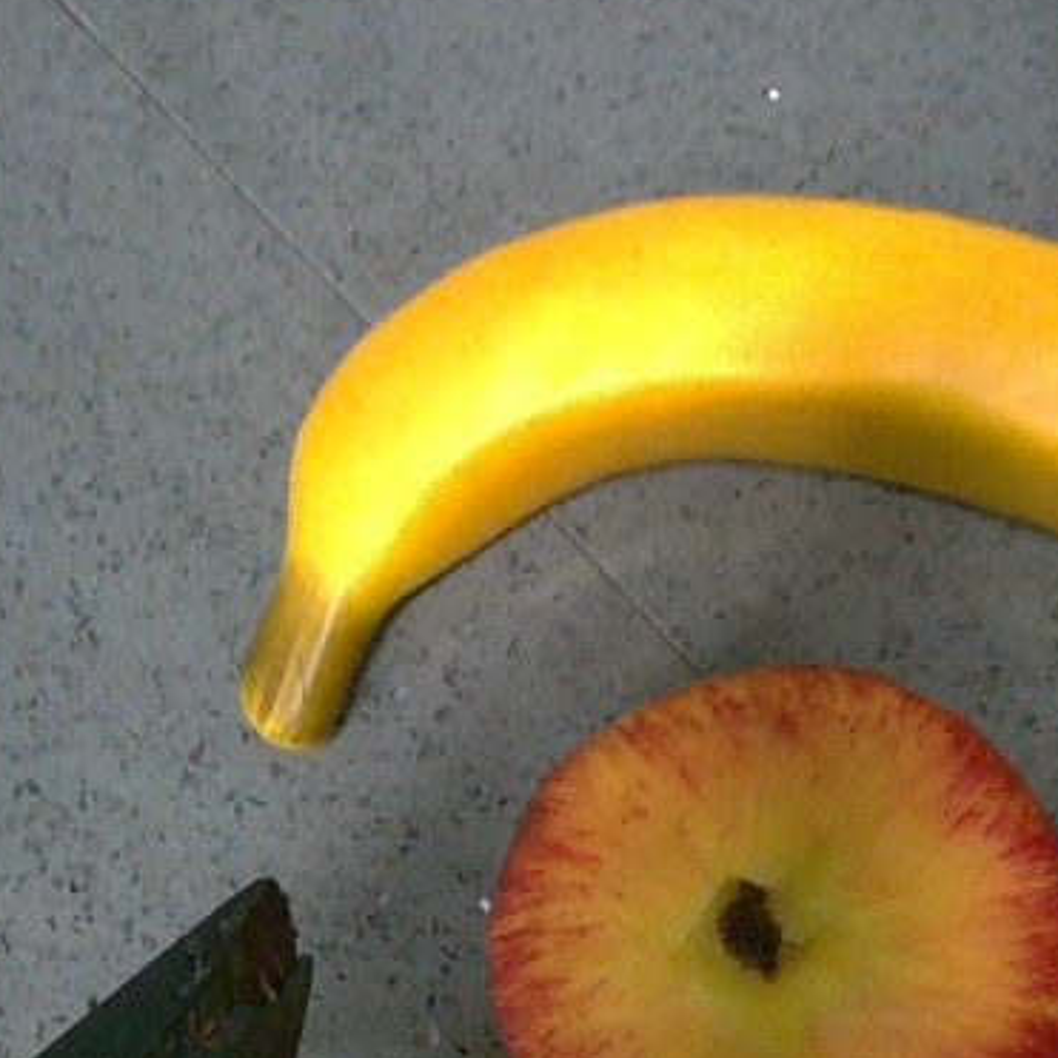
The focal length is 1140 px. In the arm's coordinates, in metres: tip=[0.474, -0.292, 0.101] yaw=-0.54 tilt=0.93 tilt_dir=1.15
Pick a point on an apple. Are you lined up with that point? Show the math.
Apple: pixel (794, 939)
Going straight down, the gripper lands at: (749, 919)
Gap right in the picture ≈ 0.005 m
Gap up in the picture ≈ -0.002 m
Picture right, in the arm's axes = (cos(yaw), sin(yaw)) = (cos(-0.54), sin(-0.54)) = (0.858, -0.514)
Picture up, in the arm's axes = (-sin(yaw), cos(yaw)) = (0.514, 0.858)
Move = gap right · picture right + gap up · picture up = 0.005 · (0.858, -0.514) + (-0.002) · (0.514, 0.858) = (0.003, -0.004) m
New position = tip + move = (0.474, -0.292) + (0.003, -0.004) = (0.477, -0.296) m
Distance to move = √(0.003² + (-0.004)²) = 0.005 m
Lined up (within 0.02 m)? 0.005 < 0.02, so yes
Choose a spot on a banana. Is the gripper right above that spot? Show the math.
Banana: pixel (1028, 377)
Going straight down, the gripper lands at: (749, 919)
Gap right in the picture ≈ 0.039 m
Gap up in the picture ≈ 0.077 m
Picture right, in the arm's axes = (cos(yaw), sin(yaw)) = (cos(-0.54), sin(-0.54)) = (0.858, -0.514)
Picture up, in the arm's axes = (-sin(yaw), cos(yaw)) = (0.514, 0.858)
Move = gap right · picture right + gap up · picture up = 0.039 · (0.858, -0.514) + 0.077 · (0.514, 0.858) = (0.073, 0.046) m
New position = tip + move = (0.474, -0.292) + (0.073, 0.046) = (0.547, -0.246) m
Distance to move = √(0.073² + 0.046²) = 0.086 m
Lined up (within 0.02 m)? 0.086 ≥ 0.02, so no
